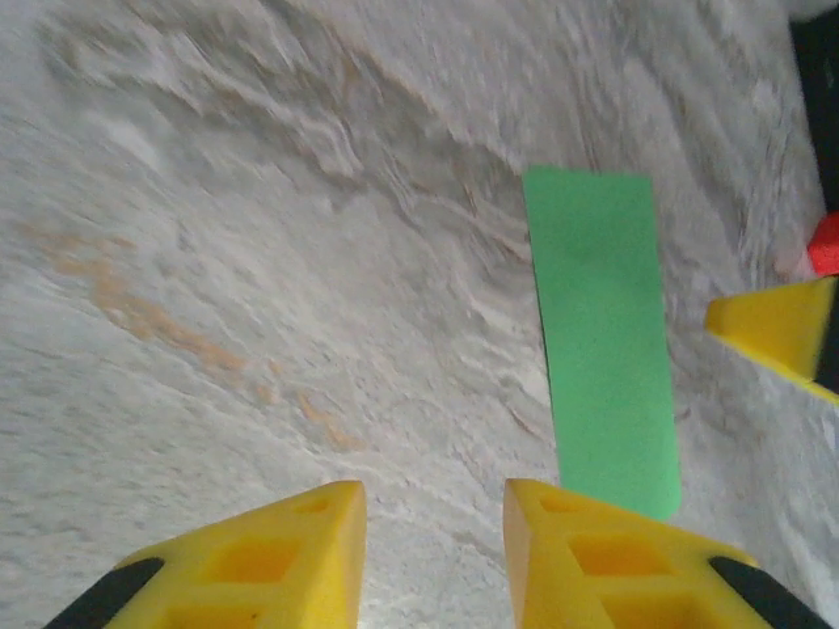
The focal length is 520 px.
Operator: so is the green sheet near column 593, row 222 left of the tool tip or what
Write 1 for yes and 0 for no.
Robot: 0
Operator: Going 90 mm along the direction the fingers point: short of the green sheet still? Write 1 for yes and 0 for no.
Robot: 1
